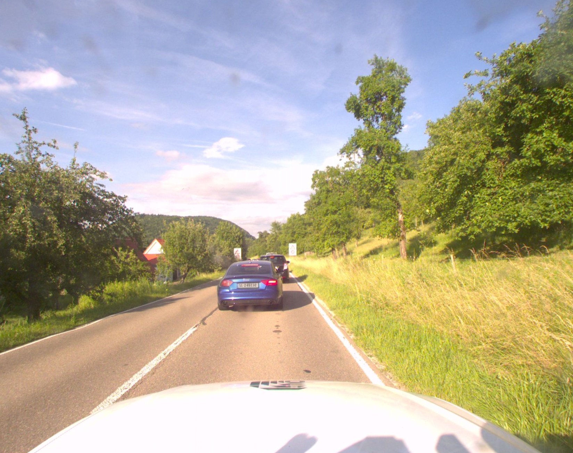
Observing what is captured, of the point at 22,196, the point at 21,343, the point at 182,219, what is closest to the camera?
the point at 21,343

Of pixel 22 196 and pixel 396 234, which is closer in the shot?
pixel 22 196

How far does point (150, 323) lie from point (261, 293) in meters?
2.72

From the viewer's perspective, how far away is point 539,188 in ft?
33.0

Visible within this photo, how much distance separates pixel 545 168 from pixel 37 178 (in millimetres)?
17513

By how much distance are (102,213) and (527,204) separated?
16.2 metres

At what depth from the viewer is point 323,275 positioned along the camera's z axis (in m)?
19.4

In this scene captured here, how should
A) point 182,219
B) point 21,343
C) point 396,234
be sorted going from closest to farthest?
1. point 21,343
2. point 396,234
3. point 182,219

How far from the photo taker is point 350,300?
9.70 meters

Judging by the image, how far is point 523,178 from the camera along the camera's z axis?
10.8 meters

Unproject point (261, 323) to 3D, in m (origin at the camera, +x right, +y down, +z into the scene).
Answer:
(-0.60, 2.19, 7.53)

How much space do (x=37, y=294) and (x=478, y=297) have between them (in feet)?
46.3

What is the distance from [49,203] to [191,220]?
72.0 feet

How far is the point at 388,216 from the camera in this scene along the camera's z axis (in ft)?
53.4

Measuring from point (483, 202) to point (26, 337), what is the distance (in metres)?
12.8

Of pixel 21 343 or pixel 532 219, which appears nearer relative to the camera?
pixel 21 343

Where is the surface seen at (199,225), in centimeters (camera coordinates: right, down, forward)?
(-876, -3, 3327)

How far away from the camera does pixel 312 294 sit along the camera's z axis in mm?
12762

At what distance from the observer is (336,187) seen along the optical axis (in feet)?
96.3

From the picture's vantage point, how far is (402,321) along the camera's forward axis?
256 inches

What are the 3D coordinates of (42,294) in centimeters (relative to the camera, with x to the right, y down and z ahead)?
(-871, 241, 1148)

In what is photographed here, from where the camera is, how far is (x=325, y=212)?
2950 cm

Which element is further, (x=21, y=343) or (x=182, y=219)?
(x=182, y=219)
